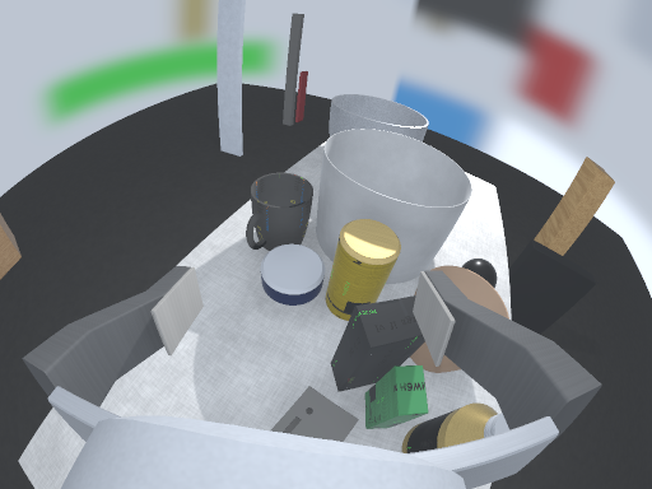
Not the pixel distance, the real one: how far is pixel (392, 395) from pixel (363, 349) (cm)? 5.3 centimetres
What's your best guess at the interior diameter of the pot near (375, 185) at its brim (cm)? 21.8 centimetres
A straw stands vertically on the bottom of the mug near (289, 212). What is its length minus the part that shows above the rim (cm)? 8.9 centimetres
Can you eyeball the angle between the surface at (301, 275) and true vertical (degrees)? 90°
